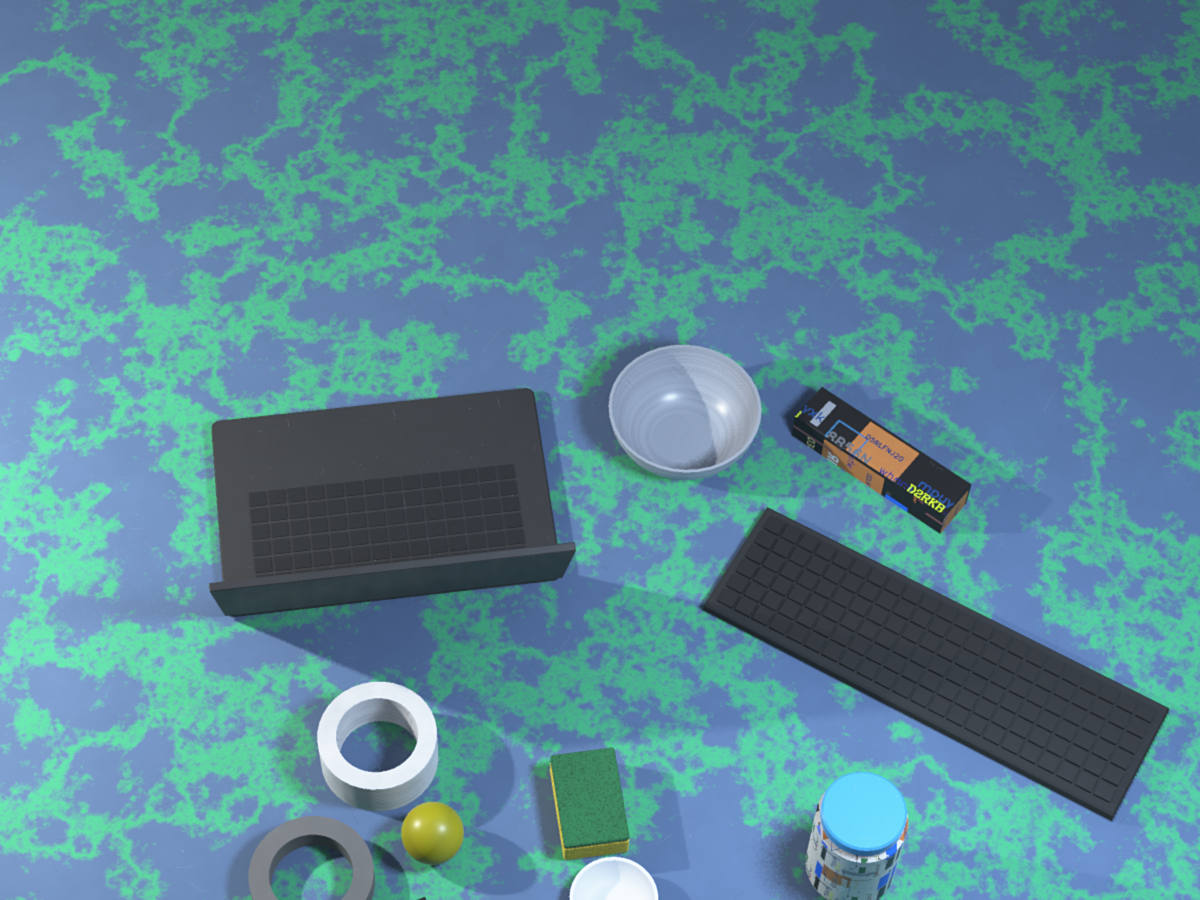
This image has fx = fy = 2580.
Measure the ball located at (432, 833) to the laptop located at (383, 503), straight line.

0.38 m.

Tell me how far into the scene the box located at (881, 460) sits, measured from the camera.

2.56 m.

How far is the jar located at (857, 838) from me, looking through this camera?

2.25 m.

